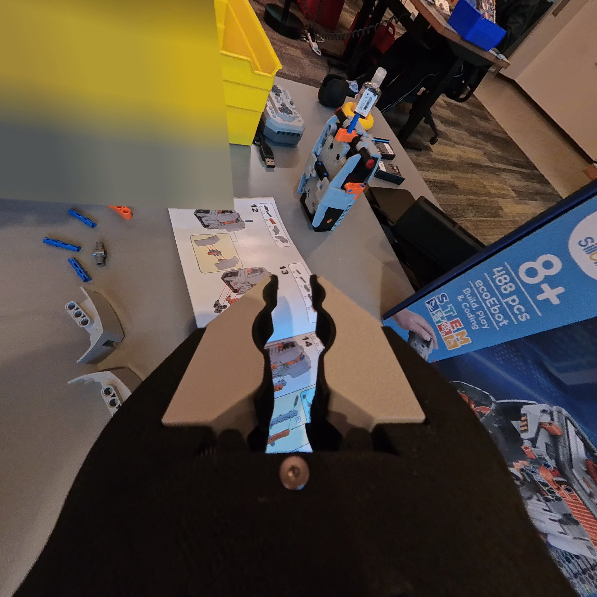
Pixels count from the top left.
Quick check: how far is the point at 515,217 from the point at 359,300? (Unit: inches) Digits only.
117.4
Quick check: how far is the point at 332,140 from the point at 416,31? (Unit: inches) Digits only.
83.4
Quick check: how far is the point at 571,407 from the point at 475,217? (Unit: inches) Digits only.
97.3
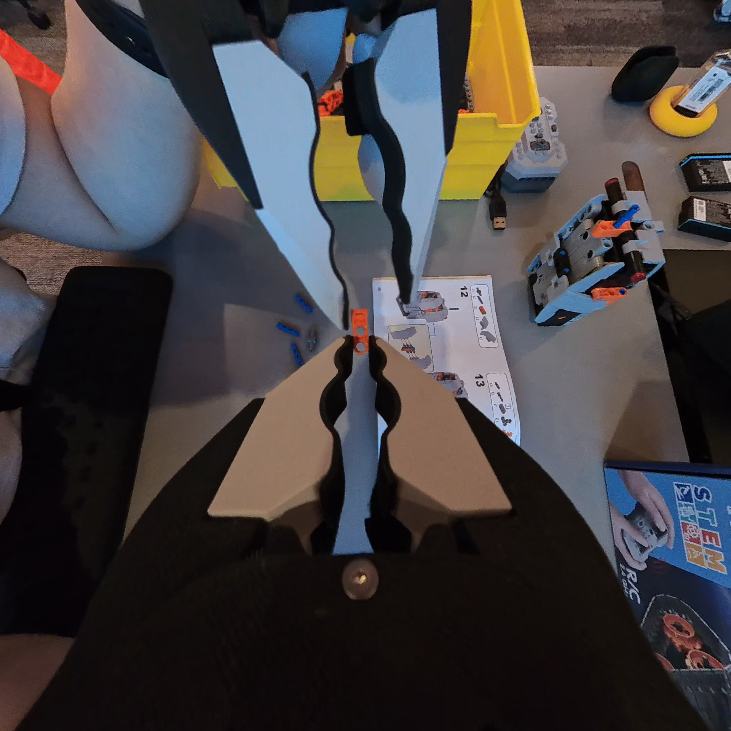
Quick check: how far is the point at 715,42 from the point at 21,111? (Unit: inches) Digits only.
100.2
Quick check: how far is the point at 350,323 from the point at 326,257? (Unit: inches) Digits only.
7.4
Quick check: how far is the point at 341,206 from the point at 79,531? (Unit: inches) Digits only.
15.1
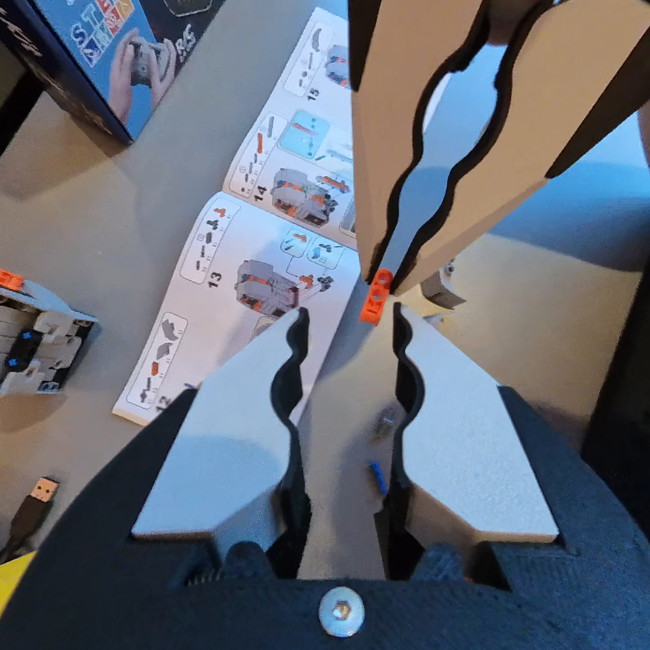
Quick check: how far is the point at 572,204 from the point at 411,273? (Unit: inches) Digits only.
10.4
Quick check: how far is the point at 242,71 from the point at 500,170? (Unit: inches) Digits only.
11.6
Quick check: how far is the point at 604,275 from the point at 17,190? (Unit: inches) Digits only.
18.4
